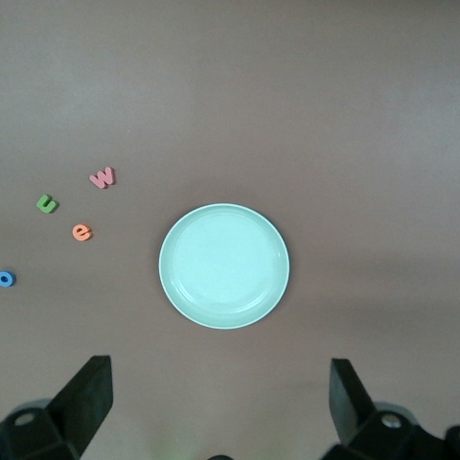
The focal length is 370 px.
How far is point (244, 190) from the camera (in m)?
0.565
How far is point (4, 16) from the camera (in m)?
0.522
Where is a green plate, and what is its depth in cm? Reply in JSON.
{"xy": [223, 265], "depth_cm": 58.2}
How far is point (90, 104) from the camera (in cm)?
54.2
